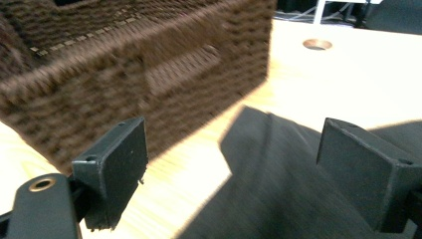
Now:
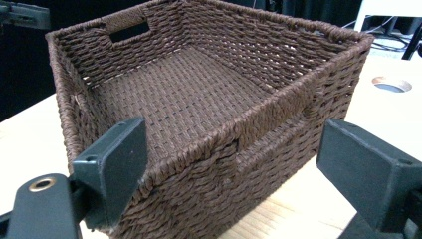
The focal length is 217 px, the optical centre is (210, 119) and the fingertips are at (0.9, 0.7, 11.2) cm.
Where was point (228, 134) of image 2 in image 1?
[126, 46]
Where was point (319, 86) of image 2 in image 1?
[224, 21]
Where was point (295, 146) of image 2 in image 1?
[215, 83]
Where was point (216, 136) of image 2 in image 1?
[113, 45]
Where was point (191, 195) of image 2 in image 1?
[102, 107]
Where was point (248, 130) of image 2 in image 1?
[150, 49]
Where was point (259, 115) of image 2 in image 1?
[159, 36]
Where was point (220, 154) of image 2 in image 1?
[124, 68]
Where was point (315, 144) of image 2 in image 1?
[238, 87]
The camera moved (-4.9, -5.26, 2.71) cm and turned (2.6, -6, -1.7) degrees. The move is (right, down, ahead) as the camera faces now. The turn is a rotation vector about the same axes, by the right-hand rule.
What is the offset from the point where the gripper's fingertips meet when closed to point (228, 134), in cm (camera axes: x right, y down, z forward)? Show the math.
Match in image 1: (126, 46)
Lens distortion: small
With the camera's turn undone = (126, 46) rotated by (-2.6, 6, 1.7) degrees = (154, 57)
Parallax in y = 57 − 134 = -77 px
Pixels from centre = 57 − 119 = -62 px
Depth = (focal length × move down − pixels from centre × move ahead) / parallax = (217 × (-5.26) − (-62) × 2.71) / (-77) = (-1141.42 − (-168.02)) / (-77) = -973.4 / (-77) = 12.6 cm
Right of the camera = (x − centre x) × depth / focal length = (228 − 210) × 12.6 / 217 = 1.0 cm
Down from the camera = (y − centre y) × depth / focal length = (134 − 119) × 12.6 / 217 = 0.9 cm
From the fingertips = (right, down, depth) − fingertips = (1.0, 0.9, 12.6) − (0.9, 0.7, 11.2) = (0.1, 0.2, 1.4) cm
Between the fingers? maybe
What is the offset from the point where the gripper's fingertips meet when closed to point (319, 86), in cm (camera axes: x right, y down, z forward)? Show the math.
Match in image 1: (224, 21)
Lens distortion: small
With the camera's turn undone = (224, 21) rotated by (-2.6, 6, 1.7) degrees = (249, 32)
Parallax in x = 249 − 319 = -70 px
Pixels from centre = 249 − 210 = 39 px
Depth = (focal length × move right − pixels from centre × move ahead) / parallax = (217 × (-4.9) − 39 × 2.71) / (-70) = (-1063.3 − 105.69) / (-70) = -1168.99 / (-70) = 16.7 cm
Right of the camera = (x − centre x) × depth / focal length = (319 − 210) × 16.7 / 217 = 8.4 cm
Down from the camera = (y − centre y) × depth / focal length = (86 − 119) × 16.7 / 217 = -2.5 cm
From the fingertips = (right, down, depth) − fingertips = (8.4, -2.5, 16.7) − (0.9, 0.7, 11.2) = (7.5, -3.2, 5.5) cm
Between the fingers? no
